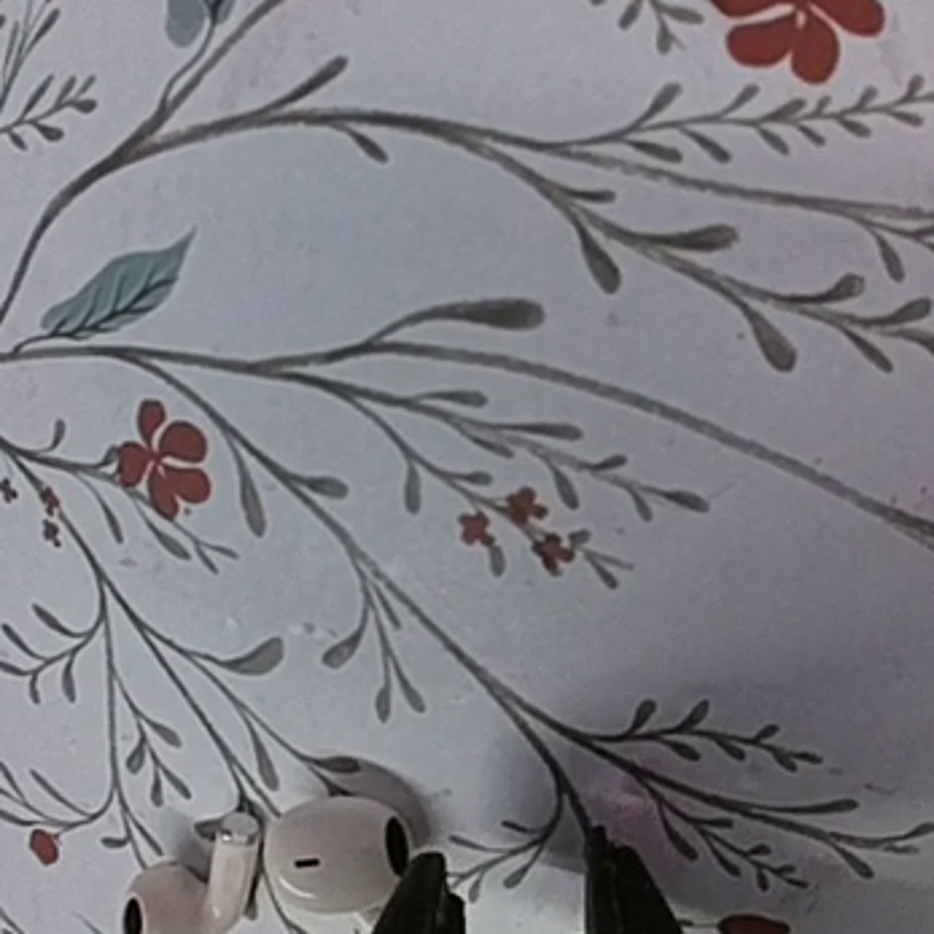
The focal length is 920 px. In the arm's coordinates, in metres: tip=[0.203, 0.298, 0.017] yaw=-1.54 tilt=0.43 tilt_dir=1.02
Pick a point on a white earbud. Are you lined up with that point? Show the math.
White earbud: at (173, 908)
Where the gripper would land: (549, 839)
Error right in the picture: about -0.055 m
Error up in the picture: about -0.022 m
Picture right, in the arm's axes = (cos(yaw), sin(yaw)) = (cos(-1.54), sin(-1.54)) = (0.031, -1.000)
Picture up, in the arm's axes = (-sin(yaw), cos(yaw)) = (1.000, 0.031)
Move = error right * picture right + error up * picture up = -0.055 * (0.031, -1.000) + (-0.022) * (1.000, 0.031) = (-0.024, 0.054) m
New position = tip + move = (0.203, 0.298) + (-0.024, 0.054) = (0.179, 0.352) m
Length of the move = sqrt((-0.024)^2 + 0.054^2) = 0.059 m
Lined up (within 0.02 m)? 0.059 >= 0.02, so no
